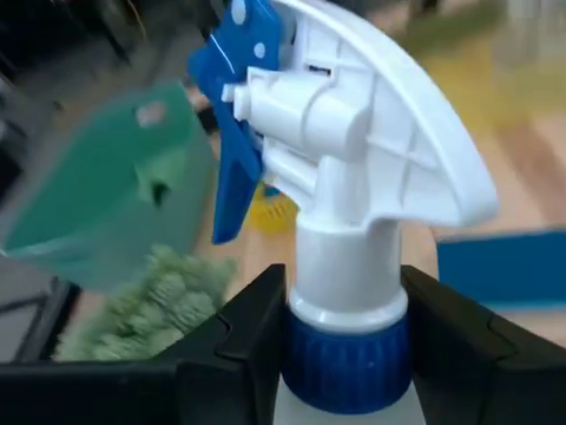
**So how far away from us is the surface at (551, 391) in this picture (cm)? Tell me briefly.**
Somewhere near 4.4 centimeters.

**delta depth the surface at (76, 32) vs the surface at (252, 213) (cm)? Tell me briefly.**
Looks like 430.1 centimeters.

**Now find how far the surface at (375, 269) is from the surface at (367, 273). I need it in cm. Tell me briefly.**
Approximately 0.2 centimeters.

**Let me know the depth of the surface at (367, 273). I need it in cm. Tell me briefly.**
Maybe 7.6 centimeters.

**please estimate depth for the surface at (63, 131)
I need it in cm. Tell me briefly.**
About 364.8 centimeters.

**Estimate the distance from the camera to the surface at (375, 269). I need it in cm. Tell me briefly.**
The depth is 7.6 centimeters.

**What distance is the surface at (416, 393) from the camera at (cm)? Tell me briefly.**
The camera is 8.6 centimeters from the surface at (416, 393).

